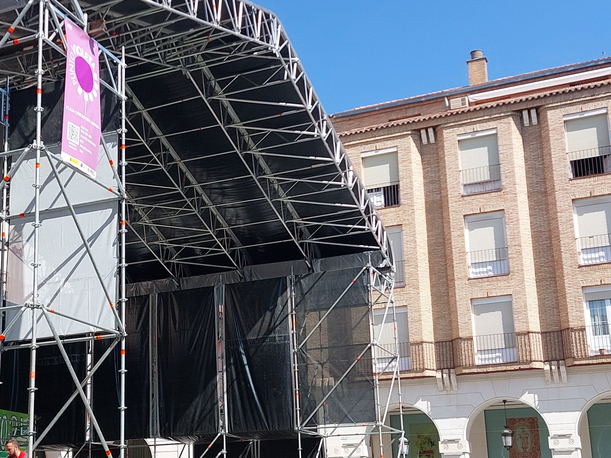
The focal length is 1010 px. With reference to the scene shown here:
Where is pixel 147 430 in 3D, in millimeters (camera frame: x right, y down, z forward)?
(-4120, 5283, 26080)

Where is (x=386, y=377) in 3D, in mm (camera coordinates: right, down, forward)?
(2918, 5447, 37563)

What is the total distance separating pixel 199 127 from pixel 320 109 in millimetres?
2560

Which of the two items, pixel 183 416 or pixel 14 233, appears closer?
pixel 14 233

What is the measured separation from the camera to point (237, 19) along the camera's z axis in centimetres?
1871

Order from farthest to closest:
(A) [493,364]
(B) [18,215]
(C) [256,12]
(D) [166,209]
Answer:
(A) [493,364] → (D) [166,209] → (C) [256,12] → (B) [18,215]

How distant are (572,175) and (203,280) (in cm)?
1585

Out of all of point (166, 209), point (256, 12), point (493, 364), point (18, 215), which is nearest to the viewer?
point (18, 215)

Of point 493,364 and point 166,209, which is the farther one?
point 493,364

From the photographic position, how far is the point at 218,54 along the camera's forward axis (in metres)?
19.4

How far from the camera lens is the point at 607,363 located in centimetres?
3492

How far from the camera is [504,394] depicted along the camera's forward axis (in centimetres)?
3614

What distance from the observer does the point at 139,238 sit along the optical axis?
25.6m

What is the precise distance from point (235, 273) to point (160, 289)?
2.19 metres

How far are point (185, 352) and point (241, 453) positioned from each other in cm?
325

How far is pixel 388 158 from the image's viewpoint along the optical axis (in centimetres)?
4020

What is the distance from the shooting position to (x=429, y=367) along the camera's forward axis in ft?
121

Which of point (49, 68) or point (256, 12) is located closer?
point (49, 68)

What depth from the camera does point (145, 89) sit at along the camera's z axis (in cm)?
1997

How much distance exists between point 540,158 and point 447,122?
363 centimetres

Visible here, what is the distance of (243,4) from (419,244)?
2129 centimetres

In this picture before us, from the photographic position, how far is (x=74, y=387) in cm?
2714

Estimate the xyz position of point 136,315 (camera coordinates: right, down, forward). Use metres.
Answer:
(-4.68, 2.38, 27.69)
